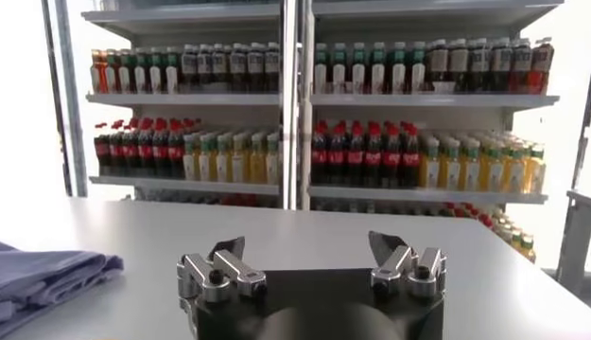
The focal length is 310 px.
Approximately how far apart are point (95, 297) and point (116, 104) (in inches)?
48.49

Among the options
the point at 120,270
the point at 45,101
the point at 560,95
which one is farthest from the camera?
the point at 45,101

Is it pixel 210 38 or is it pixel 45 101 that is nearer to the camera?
pixel 210 38

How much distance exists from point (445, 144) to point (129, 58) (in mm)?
1327

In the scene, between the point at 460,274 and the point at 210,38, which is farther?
the point at 210,38

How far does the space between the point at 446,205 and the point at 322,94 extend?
72.0 cm

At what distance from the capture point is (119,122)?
1.43 meters

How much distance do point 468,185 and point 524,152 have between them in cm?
21.8

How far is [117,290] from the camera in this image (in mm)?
421

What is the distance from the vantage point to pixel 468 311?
0.38 m

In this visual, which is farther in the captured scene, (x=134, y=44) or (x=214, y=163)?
(x=134, y=44)

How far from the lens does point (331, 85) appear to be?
121.9 centimetres

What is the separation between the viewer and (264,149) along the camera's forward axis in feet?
4.24

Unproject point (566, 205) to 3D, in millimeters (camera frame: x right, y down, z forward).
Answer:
(999, 129, 1124)

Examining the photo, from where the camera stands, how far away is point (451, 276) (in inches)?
18.24

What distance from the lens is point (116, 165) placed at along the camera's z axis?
1402mm

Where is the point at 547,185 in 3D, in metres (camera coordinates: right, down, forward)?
(0.908, 0.054, 1.101)

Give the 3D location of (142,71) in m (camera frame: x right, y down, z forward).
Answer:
(-0.644, -0.413, 1.330)

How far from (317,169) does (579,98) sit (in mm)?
988

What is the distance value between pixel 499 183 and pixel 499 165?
0.07 metres

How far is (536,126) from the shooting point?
1.20 metres

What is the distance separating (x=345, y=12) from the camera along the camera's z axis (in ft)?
3.82

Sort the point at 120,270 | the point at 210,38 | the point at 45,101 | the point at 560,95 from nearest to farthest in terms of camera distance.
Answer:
the point at 120,270, the point at 560,95, the point at 210,38, the point at 45,101
